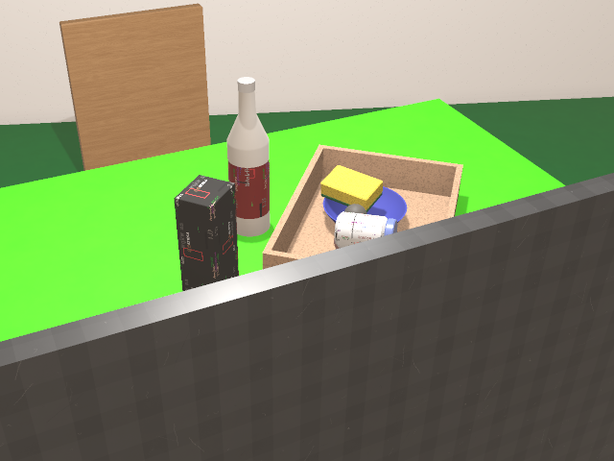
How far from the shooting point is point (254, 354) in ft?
1.61

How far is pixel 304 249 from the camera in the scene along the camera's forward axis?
141.7cm

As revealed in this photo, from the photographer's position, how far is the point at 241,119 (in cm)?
133.8

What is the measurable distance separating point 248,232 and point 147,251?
0.628 feet

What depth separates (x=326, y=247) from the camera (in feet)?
4.67

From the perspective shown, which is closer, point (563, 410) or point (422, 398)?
point (422, 398)

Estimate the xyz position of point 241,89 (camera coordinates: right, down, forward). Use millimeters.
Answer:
(-113, -241, 1309)

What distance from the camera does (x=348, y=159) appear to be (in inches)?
62.62

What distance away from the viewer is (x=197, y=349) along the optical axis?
46.5cm

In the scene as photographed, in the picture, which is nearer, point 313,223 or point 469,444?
point 469,444

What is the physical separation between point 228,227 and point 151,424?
0.77 m

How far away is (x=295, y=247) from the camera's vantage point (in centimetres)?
142.1

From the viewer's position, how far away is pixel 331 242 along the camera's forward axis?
1436 mm

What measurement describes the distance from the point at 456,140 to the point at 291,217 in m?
0.58

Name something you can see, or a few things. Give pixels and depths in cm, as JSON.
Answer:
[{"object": "bottle", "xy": [249, 164], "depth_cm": 136.3}, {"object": "jar", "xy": [362, 228], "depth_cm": 129.9}, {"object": "sponge", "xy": [351, 187], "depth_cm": 146.3}, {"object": "box", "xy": [206, 231], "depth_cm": 119.6}]

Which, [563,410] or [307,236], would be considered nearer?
[563,410]

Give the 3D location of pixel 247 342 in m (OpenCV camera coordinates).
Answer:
(-0.037, 0.070, 0.481)

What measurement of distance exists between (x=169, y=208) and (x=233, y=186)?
342 mm
